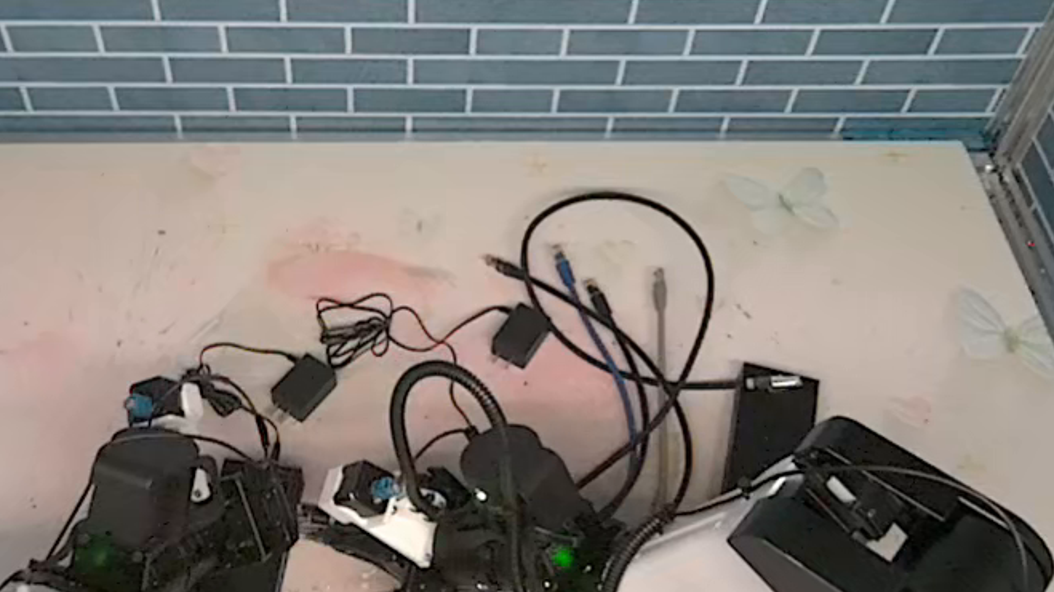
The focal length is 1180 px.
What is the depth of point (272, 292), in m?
1.119
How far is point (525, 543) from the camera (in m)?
0.761
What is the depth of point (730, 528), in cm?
56.6
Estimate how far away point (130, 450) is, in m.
0.741
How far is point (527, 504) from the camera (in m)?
0.754
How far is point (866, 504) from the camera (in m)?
0.602
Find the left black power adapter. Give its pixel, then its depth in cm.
(309, 384), 103.0 cm
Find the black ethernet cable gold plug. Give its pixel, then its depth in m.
(527, 277), 1.116 m
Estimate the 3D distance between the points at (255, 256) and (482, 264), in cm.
22.1
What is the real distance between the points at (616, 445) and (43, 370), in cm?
51.2
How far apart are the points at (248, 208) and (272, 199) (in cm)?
2.7
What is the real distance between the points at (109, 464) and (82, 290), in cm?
42.7
